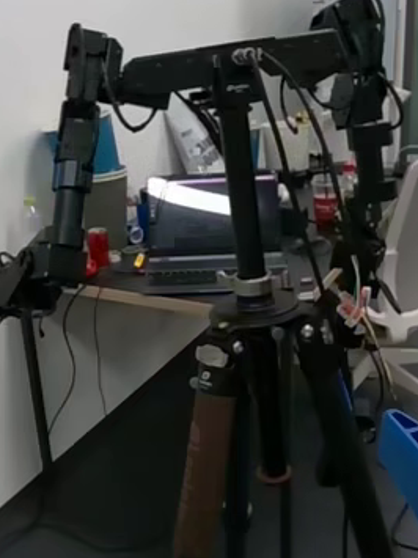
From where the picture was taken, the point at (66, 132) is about 599 mm away.
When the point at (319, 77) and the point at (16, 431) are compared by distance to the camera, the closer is the point at (319, 77).
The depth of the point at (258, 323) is 669 mm.
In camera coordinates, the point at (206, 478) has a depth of 677 mm.
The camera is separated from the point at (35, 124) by 1725 mm.
